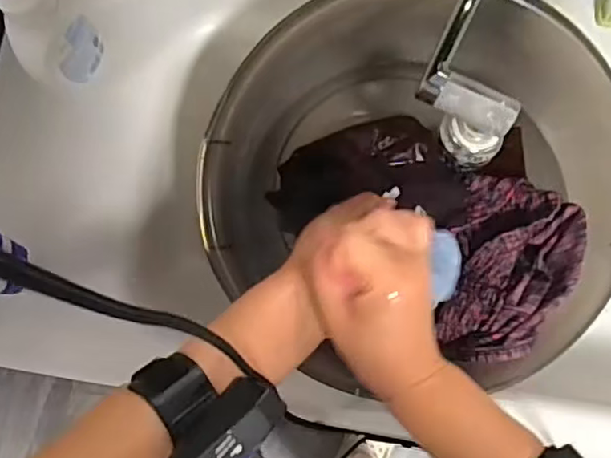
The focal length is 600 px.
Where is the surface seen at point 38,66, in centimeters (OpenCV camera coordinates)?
(-24.8, -14.9, 54.8)

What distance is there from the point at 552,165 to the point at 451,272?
0.204 metres

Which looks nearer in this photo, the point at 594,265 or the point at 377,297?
the point at 377,297

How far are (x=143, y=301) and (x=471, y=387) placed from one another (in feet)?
1.126

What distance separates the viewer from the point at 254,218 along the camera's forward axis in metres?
0.611

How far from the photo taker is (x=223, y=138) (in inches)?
20.24

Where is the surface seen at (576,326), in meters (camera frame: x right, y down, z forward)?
(0.241, 0.089, 0.559)

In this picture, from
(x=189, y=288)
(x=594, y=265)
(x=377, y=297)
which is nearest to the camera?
(x=377, y=297)

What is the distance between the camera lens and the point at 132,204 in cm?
59.4

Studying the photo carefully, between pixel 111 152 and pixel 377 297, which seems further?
pixel 111 152

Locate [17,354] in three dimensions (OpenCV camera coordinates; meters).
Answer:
(-0.300, 0.131, 0.596)

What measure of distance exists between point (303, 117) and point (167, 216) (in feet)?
0.587

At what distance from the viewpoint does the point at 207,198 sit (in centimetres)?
51.4

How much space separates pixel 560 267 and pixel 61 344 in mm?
517

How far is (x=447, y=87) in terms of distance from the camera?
0.441m

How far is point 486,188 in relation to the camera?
617 mm

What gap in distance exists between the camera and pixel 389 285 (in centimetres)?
35.5

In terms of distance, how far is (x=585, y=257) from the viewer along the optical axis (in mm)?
582

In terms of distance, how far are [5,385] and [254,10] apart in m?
0.832

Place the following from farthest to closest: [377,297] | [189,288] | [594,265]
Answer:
[189,288] > [594,265] > [377,297]

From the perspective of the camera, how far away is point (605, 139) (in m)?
0.569

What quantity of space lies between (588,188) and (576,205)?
0.067ft
